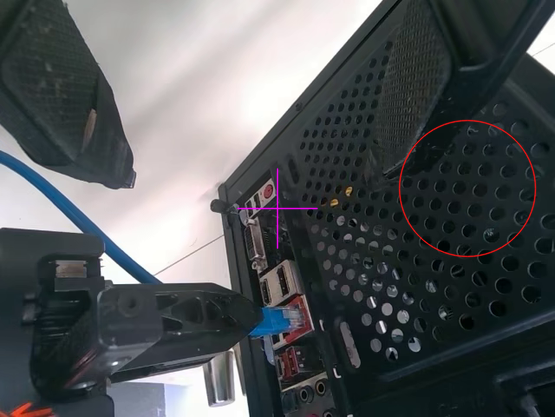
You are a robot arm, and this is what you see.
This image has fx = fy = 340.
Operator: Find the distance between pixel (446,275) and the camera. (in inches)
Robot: Maybe 4.9 inches.
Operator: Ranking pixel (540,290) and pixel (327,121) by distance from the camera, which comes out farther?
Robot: It's pixel (327,121).
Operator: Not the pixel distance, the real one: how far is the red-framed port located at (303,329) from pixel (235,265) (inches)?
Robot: ~3.0 inches
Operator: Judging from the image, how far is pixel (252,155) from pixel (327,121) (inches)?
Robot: 2.8 inches
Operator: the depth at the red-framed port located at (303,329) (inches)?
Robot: 6.7 inches.
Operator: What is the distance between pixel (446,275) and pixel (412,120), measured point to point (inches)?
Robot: 3.1 inches or so.
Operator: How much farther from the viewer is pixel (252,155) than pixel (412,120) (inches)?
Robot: Roughly 7.0 inches farther from the camera.
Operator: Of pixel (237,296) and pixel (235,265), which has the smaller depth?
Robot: It looks like pixel (237,296) is nearer.
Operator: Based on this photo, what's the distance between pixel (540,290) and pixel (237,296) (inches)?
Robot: Roughly 4.2 inches.
